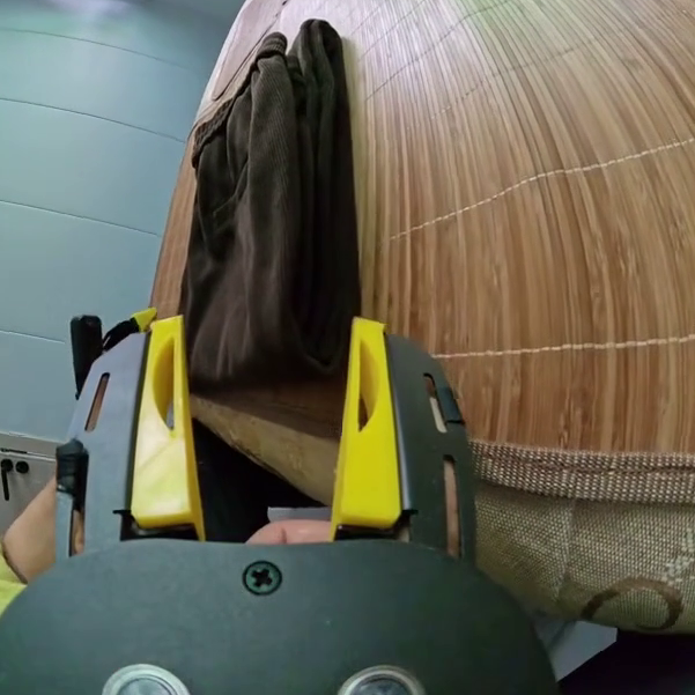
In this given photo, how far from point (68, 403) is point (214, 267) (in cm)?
125.0

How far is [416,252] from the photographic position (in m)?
0.163

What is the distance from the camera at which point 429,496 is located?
70 mm

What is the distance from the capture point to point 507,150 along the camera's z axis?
0.413ft

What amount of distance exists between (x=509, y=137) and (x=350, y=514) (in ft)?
0.537

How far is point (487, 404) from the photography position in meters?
0.125

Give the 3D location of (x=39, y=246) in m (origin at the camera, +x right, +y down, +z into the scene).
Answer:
(-1.238, -0.417, 0.866)

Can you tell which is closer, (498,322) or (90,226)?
(498,322)

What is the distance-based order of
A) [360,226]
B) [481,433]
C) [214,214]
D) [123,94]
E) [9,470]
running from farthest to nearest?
[123,94] → [9,470] → [214,214] → [360,226] → [481,433]

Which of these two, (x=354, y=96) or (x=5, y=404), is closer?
(x=354, y=96)

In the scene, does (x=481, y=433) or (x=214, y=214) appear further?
(x=214, y=214)

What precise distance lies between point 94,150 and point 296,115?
5.022 ft

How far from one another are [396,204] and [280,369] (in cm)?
12.2

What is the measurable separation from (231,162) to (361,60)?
0.501ft

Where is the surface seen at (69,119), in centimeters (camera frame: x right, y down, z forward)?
(-122.8, -108.7, 87.4)

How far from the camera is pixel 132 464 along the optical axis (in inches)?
2.33

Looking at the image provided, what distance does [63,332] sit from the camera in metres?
0.955

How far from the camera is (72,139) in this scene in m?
0.900

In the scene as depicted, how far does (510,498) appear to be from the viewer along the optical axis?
0.112m

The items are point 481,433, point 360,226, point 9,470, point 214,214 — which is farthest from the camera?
point 9,470

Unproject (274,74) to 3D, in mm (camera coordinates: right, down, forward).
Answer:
(-44, -210, 190)

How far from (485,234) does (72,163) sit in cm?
166.4

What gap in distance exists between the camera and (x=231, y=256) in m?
0.270
